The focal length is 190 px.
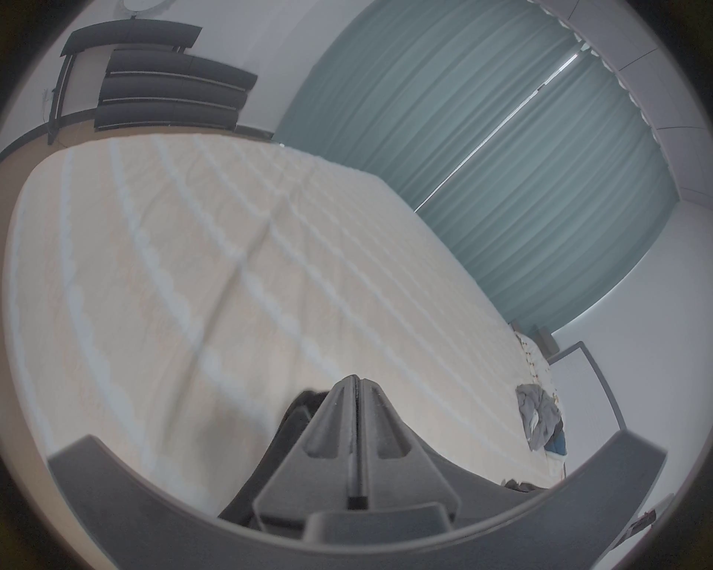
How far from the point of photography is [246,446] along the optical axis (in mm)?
97

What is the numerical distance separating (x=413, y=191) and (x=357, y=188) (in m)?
0.95

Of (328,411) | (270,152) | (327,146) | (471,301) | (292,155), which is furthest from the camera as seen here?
(327,146)

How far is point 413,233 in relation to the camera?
2.416ft

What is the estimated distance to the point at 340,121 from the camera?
1361 mm

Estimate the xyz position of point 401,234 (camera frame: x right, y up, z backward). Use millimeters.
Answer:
(151, 163, -611)

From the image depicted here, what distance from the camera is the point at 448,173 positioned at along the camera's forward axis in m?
1.22

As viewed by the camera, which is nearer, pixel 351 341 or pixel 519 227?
pixel 351 341

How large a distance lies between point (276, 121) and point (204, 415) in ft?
7.75

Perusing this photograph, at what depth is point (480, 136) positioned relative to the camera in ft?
3.30

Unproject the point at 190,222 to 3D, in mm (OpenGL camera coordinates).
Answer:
(-175, 67, -161)

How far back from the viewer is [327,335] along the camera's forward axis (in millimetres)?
202

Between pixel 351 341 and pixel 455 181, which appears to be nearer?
pixel 351 341

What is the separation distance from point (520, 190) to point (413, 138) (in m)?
0.89

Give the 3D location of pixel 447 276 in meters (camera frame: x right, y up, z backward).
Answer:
(0.349, 0.030, -0.689)

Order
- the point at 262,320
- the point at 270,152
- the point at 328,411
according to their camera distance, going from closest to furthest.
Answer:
the point at 328,411 < the point at 262,320 < the point at 270,152

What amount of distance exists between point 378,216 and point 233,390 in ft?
1.84

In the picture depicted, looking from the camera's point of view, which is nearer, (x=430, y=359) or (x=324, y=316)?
(x=324, y=316)

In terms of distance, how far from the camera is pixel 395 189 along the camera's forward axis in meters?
1.44

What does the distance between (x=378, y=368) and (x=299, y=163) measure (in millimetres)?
517

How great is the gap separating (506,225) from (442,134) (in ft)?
2.70

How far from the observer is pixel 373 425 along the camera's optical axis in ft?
0.20

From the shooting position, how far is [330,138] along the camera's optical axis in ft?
4.79
